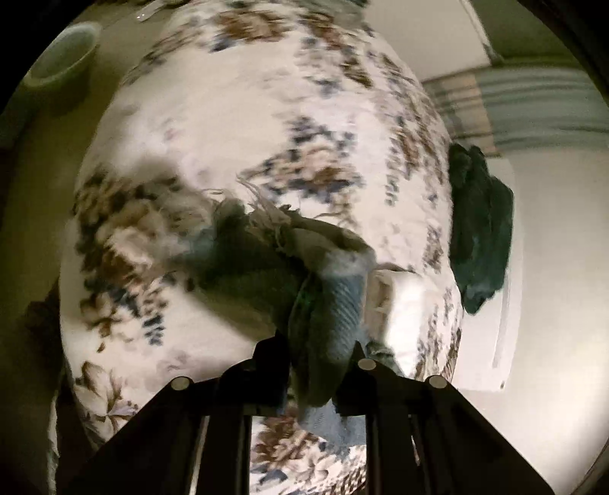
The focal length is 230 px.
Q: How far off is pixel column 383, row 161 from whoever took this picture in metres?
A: Roughly 0.495 m
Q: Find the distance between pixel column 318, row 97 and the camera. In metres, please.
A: Roughly 0.358 m
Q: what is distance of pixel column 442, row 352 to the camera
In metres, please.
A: Roughly 0.945 m
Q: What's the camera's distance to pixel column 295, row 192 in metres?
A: Roughly 0.329 m
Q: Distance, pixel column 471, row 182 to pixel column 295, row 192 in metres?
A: Roughly 1.083 m
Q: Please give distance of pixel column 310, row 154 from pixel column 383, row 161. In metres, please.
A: Roughly 0.239 m
